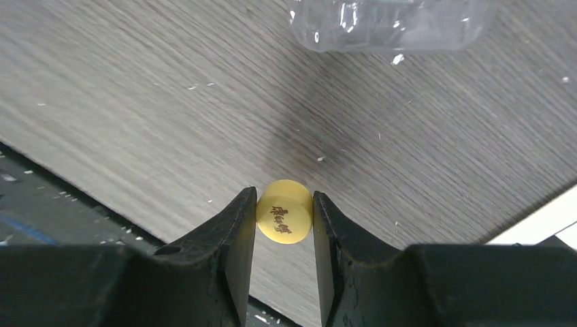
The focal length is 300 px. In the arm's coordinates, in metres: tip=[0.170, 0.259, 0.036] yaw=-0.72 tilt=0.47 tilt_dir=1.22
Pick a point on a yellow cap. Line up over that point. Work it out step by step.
Yellow cap: pixel (285, 202)
Where the gripper would land: (284, 197)
Gap right in the picture: about 0.002 m
Gap up in the picture: about 0.003 m
Picture right, in the arm's axes = (cos(yaw), sin(yaw)) = (cos(-0.72), sin(-0.72)) = (0.752, -0.659)
Picture up, in the arm's axes = (-sin(yaw), cos(yaw)) = (0.659, 0.752)
Move = gap right * picture right + gap up * picture up = 0.002 * (0.752, -0.659) + 0.003 * (0.659, 0.752) = (0.003, 0.001) m
New position = tip + move = (0.170, 0.259) + (0.003, 0.001) = (0.173, 0.260) m
Distance to move = sqrt(0.003^2 + 0.001^2) = 0.003 m
Lined up already (within 0.02 m)? 0.003 < 0.02, so yes
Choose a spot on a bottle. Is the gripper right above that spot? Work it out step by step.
Bottle: pixel (335, 25)
Where the gripper would land: (284, 197)
Gap right in the picture: about 0.020 m
Gap up in the picture: about 0.079 m
Picture right, in the arm's axes = (cos(yaw), sin(yaw)) = (cos(-0.72), sin(-0.72)) = (0.752, -0.659)
Picture up, in the arm's axes = (-sin(yaw), cos(yaw)) = (0.659, 0.752)
Move = gap right * picture right + gap up * picture up = 0.020 * (0.752, -0.659) + 0.079 * (0.659, 0.752) = (0.067, 0.046) m
New position = tip + move = (0.170, 0.259) + (0.067, 0.046) = (0.237, 0.305) m
Distance to move = sqrt(0.067^2 + 0.046^2) = 0.081 m
Lined up (within 0.02 m)? 0.081 >= 0.02, so no
